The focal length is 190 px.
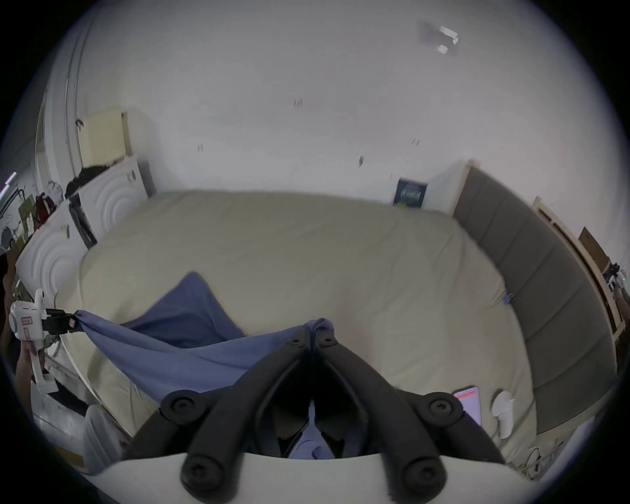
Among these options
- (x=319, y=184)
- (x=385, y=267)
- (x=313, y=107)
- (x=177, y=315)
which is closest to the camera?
(x=177, y=315)

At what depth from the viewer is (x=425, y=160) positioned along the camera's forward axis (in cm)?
81.9

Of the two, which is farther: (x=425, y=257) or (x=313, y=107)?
(x=313, y=107)

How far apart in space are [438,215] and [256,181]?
106.8 cm

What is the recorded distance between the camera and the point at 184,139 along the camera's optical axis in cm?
87.5

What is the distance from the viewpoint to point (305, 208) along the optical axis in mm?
862

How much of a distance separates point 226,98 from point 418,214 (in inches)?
48.18

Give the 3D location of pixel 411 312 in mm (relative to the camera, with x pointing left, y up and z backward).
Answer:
(-256, -159, -434)

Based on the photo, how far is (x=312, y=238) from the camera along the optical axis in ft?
2.193

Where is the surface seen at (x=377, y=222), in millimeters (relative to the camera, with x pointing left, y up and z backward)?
(-275, 131, -782)

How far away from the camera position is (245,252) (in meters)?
0.596

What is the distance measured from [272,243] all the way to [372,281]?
0.354m

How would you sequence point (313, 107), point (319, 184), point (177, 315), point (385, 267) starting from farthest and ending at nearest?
point (319, 184), point (313, 107), point (385, 267), point (177, 315)

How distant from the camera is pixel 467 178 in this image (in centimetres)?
68.6

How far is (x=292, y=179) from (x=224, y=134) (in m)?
0.498

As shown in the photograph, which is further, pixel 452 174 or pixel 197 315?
pixel 452 174

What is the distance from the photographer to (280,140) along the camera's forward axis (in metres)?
0.870

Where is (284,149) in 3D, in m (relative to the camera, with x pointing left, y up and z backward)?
(0.166, 0.554, -0.899)

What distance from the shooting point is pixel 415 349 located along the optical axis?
358 millimetres

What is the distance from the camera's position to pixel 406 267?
0.555 m

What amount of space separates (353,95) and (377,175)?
0.443m

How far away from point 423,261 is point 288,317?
0.483m
